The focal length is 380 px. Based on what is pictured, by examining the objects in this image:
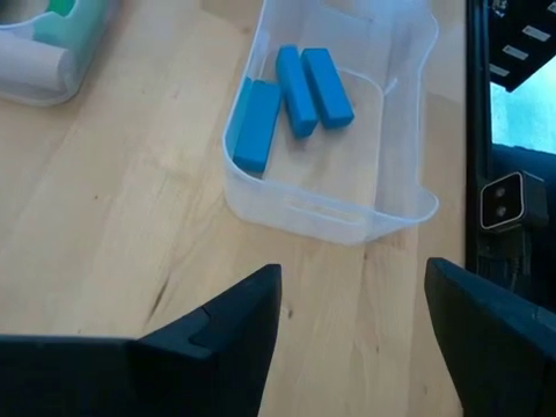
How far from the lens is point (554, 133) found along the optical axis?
61.00 inches

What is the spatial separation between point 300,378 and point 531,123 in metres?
1.749

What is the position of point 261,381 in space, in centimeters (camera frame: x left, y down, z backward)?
(0.4, 3.9, -8.4)

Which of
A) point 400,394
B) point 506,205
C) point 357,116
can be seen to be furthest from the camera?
point 357,116

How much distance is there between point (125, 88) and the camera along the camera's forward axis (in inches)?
11.77

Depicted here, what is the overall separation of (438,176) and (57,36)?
0.321 metres

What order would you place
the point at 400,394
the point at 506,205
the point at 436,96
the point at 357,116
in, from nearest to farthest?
the point at 400,394 < the point at 506,205 < the point at 357,116 < the point at 436,96

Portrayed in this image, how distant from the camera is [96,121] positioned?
0.932ft

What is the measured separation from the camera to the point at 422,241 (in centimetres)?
30.9

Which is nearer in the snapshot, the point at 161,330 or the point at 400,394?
the point at 161,330

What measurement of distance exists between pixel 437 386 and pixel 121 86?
0.331m

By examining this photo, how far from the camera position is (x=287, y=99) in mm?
309

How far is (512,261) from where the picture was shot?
0.285 m

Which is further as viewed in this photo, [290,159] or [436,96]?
[436,96]

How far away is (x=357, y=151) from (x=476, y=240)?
130 millimetres

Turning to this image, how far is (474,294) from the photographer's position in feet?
0.249

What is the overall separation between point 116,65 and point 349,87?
201 millimetres

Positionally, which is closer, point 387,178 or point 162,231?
point 162,231

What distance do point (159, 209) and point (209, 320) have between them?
0.216 meters

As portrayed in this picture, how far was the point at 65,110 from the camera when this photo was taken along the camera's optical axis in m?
0.282

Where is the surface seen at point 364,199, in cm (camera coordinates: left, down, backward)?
(-7.3, -0.7, -31.3)

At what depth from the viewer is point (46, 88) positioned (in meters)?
0.269

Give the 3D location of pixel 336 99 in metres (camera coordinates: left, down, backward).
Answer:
(-0.050, -0.093, -0.317)
